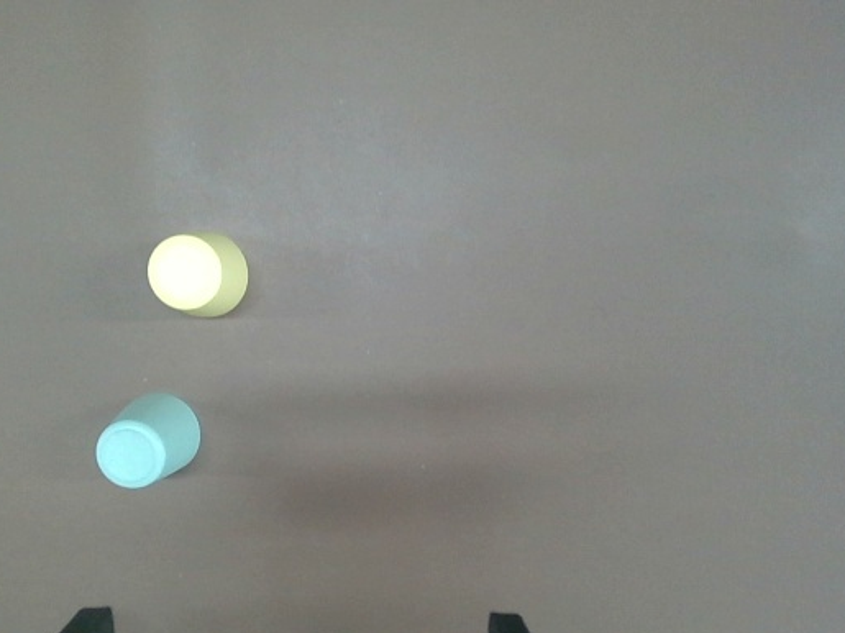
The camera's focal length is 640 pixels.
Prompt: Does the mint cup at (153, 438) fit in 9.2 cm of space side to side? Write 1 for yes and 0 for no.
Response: 1

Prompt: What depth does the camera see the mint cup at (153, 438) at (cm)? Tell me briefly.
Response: From where the picture was taken, the mint cup at (153, 438) is about 50.1 cm away.

